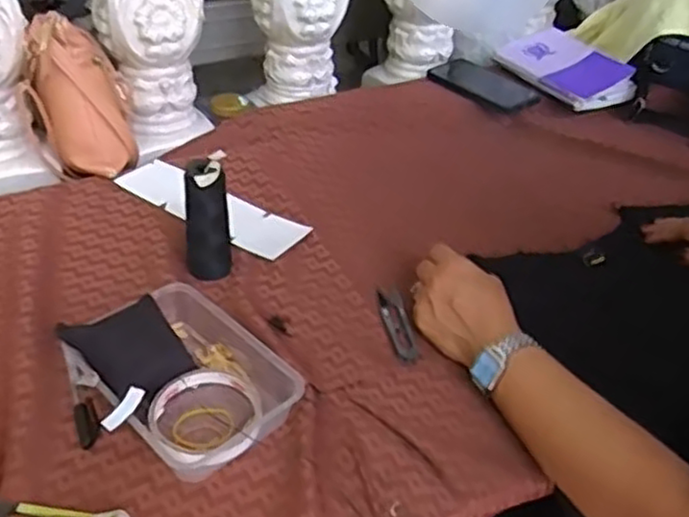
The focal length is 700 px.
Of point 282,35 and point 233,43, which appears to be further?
point 233,43

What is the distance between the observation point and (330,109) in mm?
944

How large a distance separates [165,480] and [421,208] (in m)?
0.44

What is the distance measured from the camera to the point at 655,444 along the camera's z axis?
45.9cm

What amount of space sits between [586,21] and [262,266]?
694 mm

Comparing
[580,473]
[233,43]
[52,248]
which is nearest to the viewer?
[580,473]

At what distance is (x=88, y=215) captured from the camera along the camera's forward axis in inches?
29.31

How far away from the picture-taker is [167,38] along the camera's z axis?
2.687ft

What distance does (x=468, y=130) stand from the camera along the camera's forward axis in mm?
905

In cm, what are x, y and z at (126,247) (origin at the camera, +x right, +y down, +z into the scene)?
(-22.1, -1.1, 71.2)

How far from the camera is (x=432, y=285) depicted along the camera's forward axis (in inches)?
24.22

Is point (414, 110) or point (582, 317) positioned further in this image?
point (414, 110)

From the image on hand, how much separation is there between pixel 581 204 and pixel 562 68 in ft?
0.91

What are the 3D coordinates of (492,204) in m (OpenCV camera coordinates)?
(0.171, -0.063, 0.813)

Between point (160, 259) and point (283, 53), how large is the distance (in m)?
0.38

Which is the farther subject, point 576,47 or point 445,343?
point 576,47

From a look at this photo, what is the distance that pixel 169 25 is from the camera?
813 millimetres

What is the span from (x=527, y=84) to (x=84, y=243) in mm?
645

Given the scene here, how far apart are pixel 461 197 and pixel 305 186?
0.604 feet

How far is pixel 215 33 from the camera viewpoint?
1.20 m

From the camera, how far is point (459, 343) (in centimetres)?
59.7

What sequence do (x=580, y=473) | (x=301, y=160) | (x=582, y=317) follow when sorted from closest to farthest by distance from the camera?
(x=580, y=473), (x=582, y=317), (x=301, y=160)

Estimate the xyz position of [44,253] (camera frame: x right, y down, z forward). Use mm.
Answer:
(-288, -5, 676)
